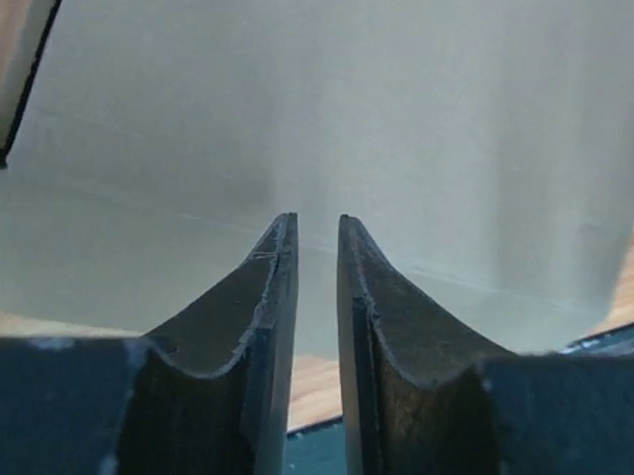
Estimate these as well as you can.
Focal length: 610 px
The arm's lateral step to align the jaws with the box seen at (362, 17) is 14 millimetres right.
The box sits 199 millimetres from the camera.
